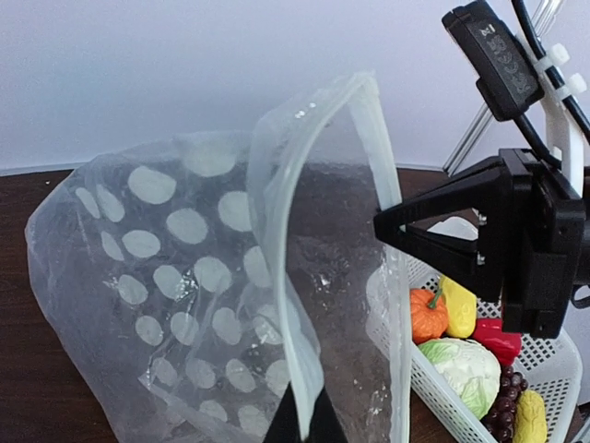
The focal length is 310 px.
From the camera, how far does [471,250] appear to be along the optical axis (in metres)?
0.150

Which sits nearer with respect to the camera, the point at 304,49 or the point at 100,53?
the point at 100,53

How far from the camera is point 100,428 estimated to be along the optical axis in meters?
0.239

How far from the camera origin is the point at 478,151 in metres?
0.698

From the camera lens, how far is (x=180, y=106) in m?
0.467

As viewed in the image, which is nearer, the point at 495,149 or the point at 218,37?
the point at 218,37

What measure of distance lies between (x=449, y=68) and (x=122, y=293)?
26.89 inches

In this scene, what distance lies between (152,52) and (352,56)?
0.336 m

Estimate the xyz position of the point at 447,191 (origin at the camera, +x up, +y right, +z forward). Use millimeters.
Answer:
(19, 70, 139)

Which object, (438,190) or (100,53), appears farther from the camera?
(100,53)

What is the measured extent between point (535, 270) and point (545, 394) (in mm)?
431

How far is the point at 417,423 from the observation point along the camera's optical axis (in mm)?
333

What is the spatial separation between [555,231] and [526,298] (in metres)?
0.032

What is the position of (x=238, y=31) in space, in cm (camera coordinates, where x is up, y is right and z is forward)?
(30.5, -9.9, 40.3)

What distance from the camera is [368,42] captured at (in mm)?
469

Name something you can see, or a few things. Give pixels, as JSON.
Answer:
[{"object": "pale zipper", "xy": [277, 281]}]

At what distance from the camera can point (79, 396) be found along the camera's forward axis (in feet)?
0.827

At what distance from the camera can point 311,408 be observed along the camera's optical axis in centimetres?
7.0
